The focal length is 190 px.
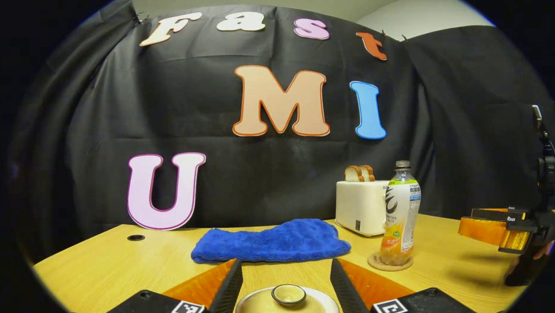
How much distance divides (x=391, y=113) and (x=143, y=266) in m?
1.285

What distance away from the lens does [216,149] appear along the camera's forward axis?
0.758m

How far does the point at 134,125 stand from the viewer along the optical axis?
71.2 cm

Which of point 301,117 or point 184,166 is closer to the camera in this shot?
point 184,166

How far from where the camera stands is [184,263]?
326 mm

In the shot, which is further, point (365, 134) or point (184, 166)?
point (365, 134)

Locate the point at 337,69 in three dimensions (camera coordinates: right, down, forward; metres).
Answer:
(0.307, -0.540, 0.886)

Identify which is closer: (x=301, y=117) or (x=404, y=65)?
(x=301, y=117)

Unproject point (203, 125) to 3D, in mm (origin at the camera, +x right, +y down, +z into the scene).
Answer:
(-318, -156, 763)

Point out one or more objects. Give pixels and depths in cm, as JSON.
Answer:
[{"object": "blue cloth", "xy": [274, 242], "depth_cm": 42.4}]

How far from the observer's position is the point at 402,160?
0.904 metres

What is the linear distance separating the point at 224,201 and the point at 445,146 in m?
1.344

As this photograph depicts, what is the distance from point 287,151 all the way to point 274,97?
0.905 ft

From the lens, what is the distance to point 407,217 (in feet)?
0.908

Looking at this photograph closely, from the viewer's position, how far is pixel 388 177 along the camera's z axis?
86.6 cm

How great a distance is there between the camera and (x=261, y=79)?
781 mm

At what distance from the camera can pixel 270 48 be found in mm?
840

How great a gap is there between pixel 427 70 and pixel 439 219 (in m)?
1.262
